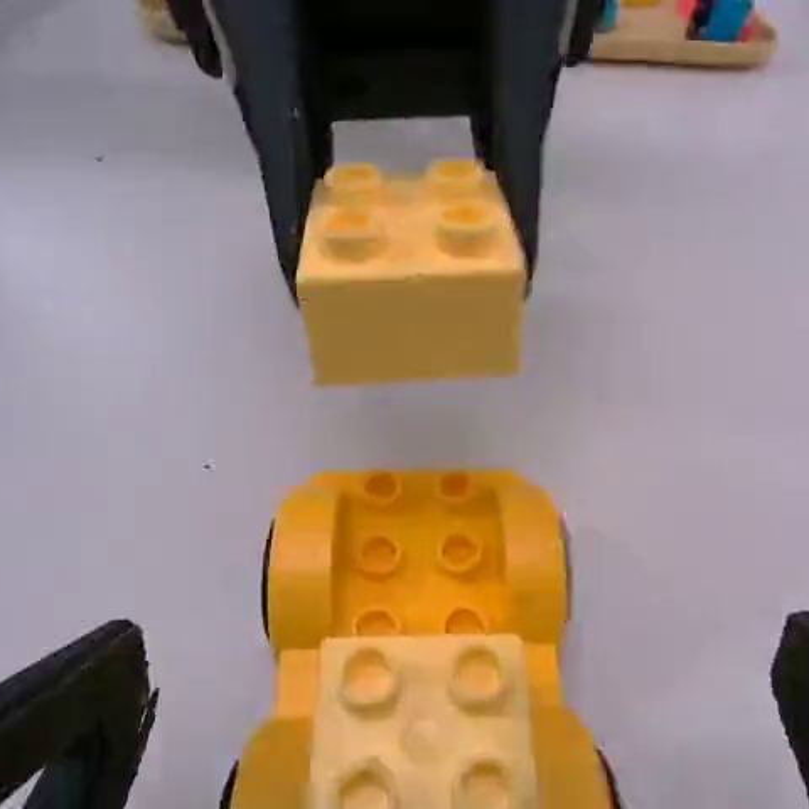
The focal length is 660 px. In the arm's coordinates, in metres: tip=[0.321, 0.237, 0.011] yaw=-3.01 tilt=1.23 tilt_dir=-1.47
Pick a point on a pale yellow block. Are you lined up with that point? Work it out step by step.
Pale yellow block: pixel (422, 718)
Where the gripper would land if lowered straight down: (461, 681)
Offset right in the image: about -0.006 m
Offset up in the image: about -0.005 m
Image right, in the arm's axes = (cos(yaw), sin(yaw)) = (cos(-3.01), sin(-3.01)) = (-0.991, -0.131)
Image up, in the arm's axes = (-sin(yaw), cos(yaw)) = (0.131, -0.991)
Move = offset right * image right + offset up * image up = -0.006 * (-0.991, -0.131) + (-0.005) * (0.131, -0.991) = (0.005, 0.006) m
New position = tip + move = (0.321, 0.237) + (0.005, 0.006) = (0.326, 0.243) m
Distance to move = sqrt(0.005^2 + 0.006^2) = 0.008 m
Lined up (within 0.02 m)? 0.008 < 0.02, so yes
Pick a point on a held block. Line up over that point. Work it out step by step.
Held block: pixel (412, 322)
Where the gripper would land if lowered straight down: (461, 681)
Offset right in the image: about -0.010 m
Offset up in the image: about 0.037 m
Image right, in the arm's axes = (cos(yaw), sin(yaw)) = (cos(-3.01), sin(-3.01)) = (-0.991, -0.131)
Image up, in the arm's axes = (-sin(yaw), cos(yaw)) = (0.131, -0.991)
Move = offset right * image right + offset up * image up = -0.010 * (-0.991, -0.131) + 0.037 * (0.131, -0.991) = (0.015, -0.035) m
New position = tip + move = (0.321, 0.237) + (0.015, -0.035) = (0.336, 0.202) m
Distance to move = sqrt(0.015^2 + (-0.035)^2) = 0.038 m
Lined up already (within 0.02 m)? 0.038 >= 0.02, so no
